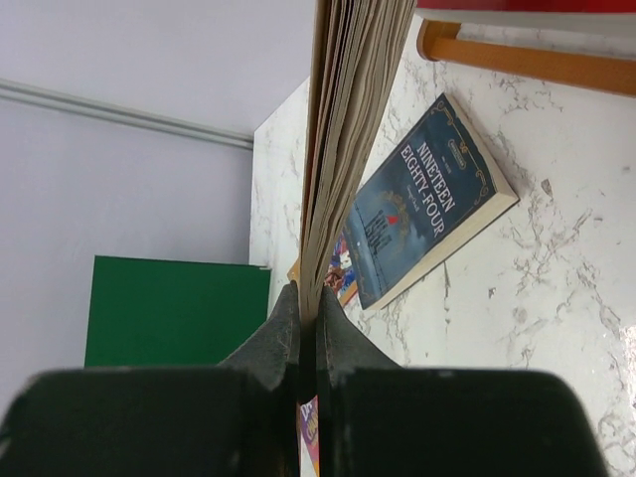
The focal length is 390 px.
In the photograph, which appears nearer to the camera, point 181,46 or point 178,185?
point 181,46

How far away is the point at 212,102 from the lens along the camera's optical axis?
0.824 meters

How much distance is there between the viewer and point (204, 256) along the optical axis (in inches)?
35.89

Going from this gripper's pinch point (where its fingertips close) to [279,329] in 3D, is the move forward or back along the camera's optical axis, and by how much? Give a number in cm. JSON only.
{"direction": "back", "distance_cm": 5.0}

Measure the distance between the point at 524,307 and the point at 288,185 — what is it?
51.3cm

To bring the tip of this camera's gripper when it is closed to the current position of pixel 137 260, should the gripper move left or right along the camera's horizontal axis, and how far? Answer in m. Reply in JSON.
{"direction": "left", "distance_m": 0.304}

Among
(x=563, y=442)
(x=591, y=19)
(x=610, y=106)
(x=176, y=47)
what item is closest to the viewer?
(x=563, y=442)

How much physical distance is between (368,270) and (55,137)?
72.4 cm

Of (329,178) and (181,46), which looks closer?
(329,178)

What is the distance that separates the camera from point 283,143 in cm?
79.4

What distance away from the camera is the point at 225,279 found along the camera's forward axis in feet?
2.423

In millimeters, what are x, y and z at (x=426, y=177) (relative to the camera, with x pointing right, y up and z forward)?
(114, 64, 401)

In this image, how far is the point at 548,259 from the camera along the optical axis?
1.000 feet

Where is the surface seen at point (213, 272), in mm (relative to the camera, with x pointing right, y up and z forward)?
(-193, -62, 727)

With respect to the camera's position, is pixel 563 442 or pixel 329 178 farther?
pixel 329 178

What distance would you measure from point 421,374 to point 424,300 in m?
0.400

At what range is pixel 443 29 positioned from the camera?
0.397 m

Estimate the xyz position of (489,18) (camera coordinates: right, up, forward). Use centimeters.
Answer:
(7.2, 9.2, 16.0)

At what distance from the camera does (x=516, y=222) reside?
0.331 m

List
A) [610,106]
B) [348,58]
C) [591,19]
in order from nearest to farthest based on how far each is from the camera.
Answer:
[348,58] < [591,19] < [610,106]

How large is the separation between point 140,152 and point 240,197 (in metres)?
0.249

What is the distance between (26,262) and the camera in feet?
2.426

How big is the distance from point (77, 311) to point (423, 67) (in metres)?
0.766

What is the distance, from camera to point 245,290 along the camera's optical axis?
759mm

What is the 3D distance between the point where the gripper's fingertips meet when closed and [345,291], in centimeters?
39.8

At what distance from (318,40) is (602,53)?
11.43 inches

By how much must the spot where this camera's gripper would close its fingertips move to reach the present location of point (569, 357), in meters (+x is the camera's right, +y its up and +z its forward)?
(0.189, -0.066, 0.135)
